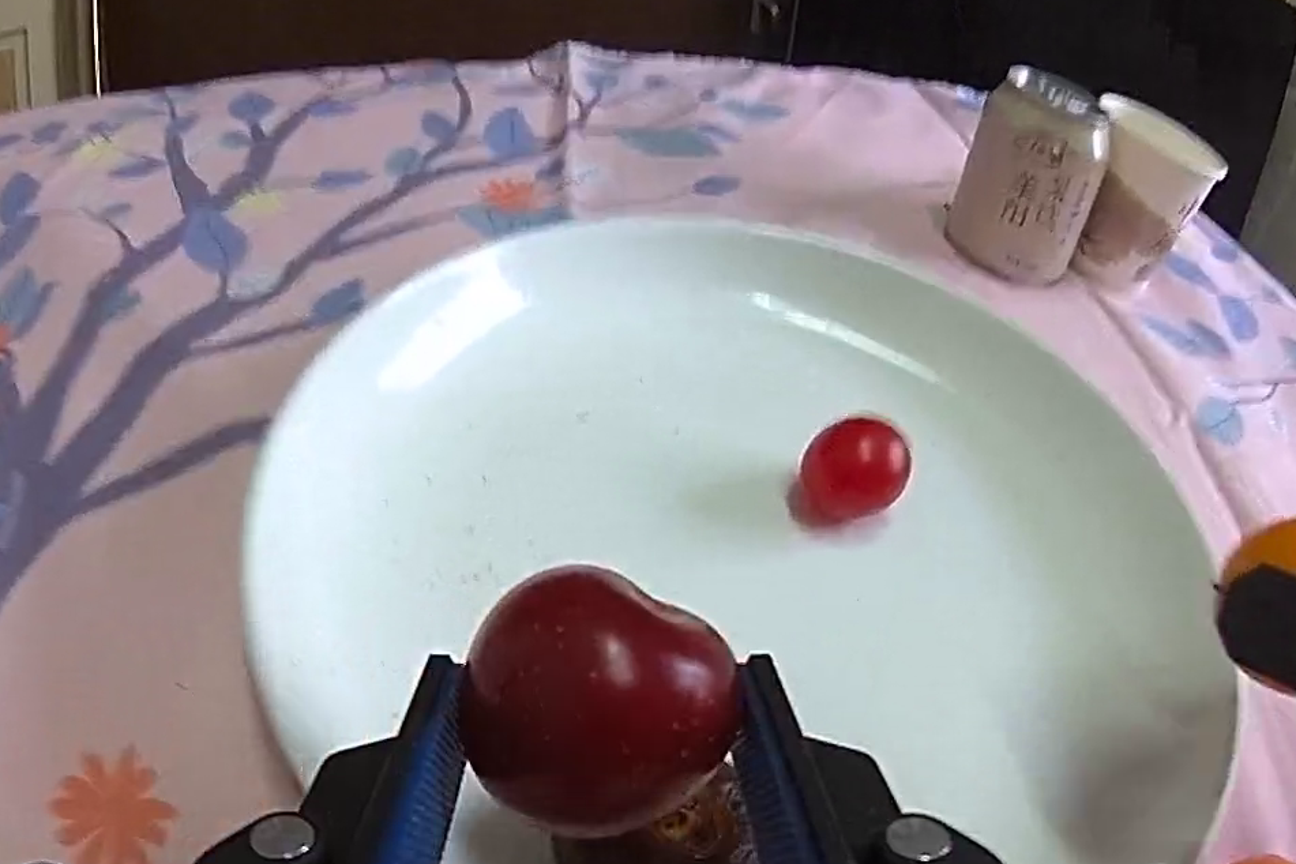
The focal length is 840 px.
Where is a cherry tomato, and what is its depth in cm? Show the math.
Location: (855, 470)
Opposite edges: (798, 482), (909, 454)
Size in pixels = √((909 - 798)² + (482 - 454)²) = 114 px
Actual size ≈ 3.1 cm
Distance from the camera = focal length · actual size / size in pixels = 840 · 3.1 / 114 = 22.8 cm
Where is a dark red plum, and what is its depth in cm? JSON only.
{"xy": [600, 714], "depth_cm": 10.1}
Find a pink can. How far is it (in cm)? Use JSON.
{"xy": [1028, 176], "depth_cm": 31.8}
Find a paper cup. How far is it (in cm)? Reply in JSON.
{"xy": [1146, 183], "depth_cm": 31.3}
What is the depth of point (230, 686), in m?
0.179
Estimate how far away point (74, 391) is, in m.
0.241
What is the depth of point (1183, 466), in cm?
27.1
